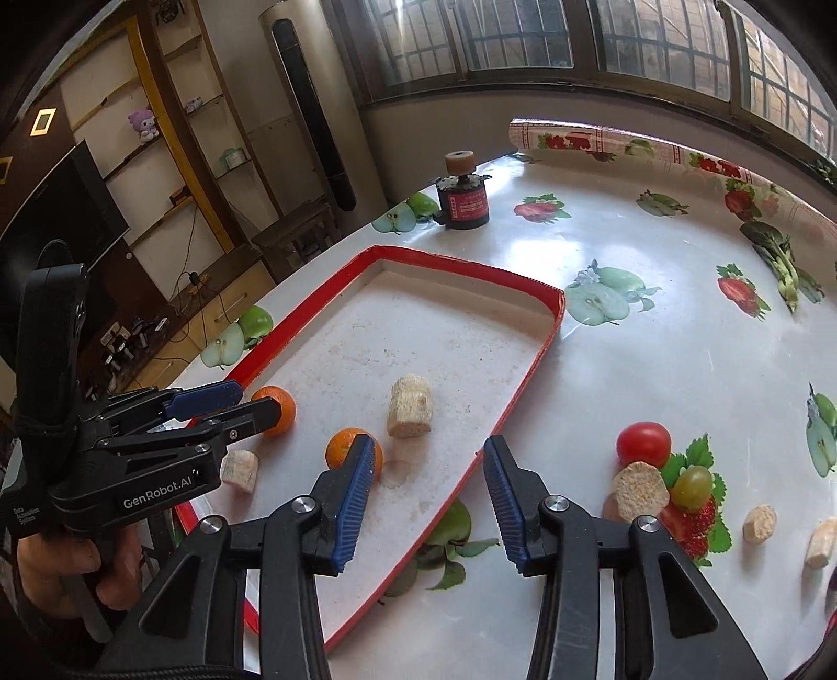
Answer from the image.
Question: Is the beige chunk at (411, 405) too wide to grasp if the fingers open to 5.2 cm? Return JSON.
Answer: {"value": false}

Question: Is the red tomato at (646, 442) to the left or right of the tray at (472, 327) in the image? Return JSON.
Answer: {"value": "right"}

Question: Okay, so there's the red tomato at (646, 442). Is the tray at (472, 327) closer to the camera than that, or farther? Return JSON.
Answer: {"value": "farther"}

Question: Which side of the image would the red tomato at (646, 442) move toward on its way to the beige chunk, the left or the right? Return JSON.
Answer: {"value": "left"}

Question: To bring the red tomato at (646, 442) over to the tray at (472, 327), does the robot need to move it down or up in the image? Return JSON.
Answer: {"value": "up"}

